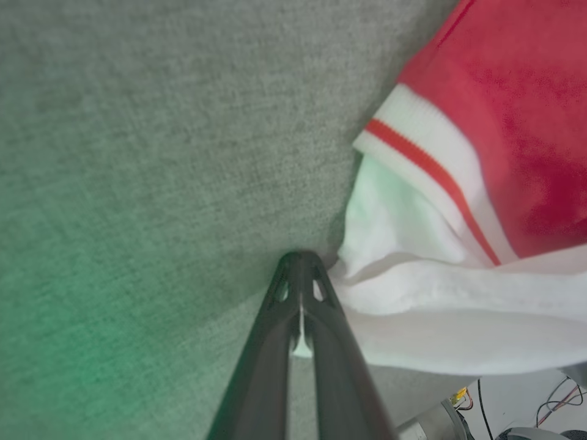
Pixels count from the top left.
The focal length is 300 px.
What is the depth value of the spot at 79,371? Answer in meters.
0.081 meters
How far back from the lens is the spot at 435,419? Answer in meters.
0.360 meters
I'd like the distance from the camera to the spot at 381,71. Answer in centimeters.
7.1 centimeters
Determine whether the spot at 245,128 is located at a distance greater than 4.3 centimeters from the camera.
yes
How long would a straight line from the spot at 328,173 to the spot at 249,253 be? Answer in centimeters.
3.0 centimeters
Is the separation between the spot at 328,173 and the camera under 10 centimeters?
yes
